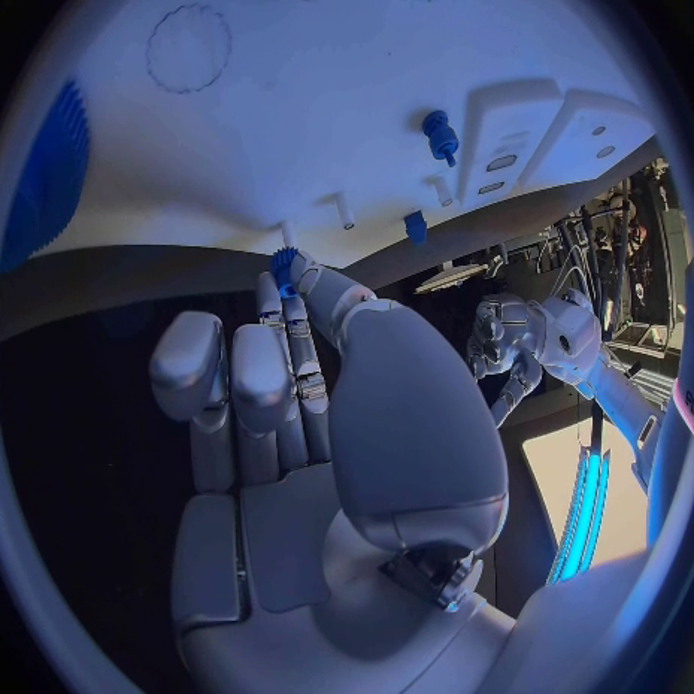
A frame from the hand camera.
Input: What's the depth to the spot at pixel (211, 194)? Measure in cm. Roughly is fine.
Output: 7cm
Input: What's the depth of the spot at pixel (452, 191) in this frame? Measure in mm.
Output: 142mm
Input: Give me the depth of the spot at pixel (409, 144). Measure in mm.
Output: 84mm
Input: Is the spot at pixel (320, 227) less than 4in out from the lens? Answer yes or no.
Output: no
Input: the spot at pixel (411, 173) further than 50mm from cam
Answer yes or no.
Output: yes
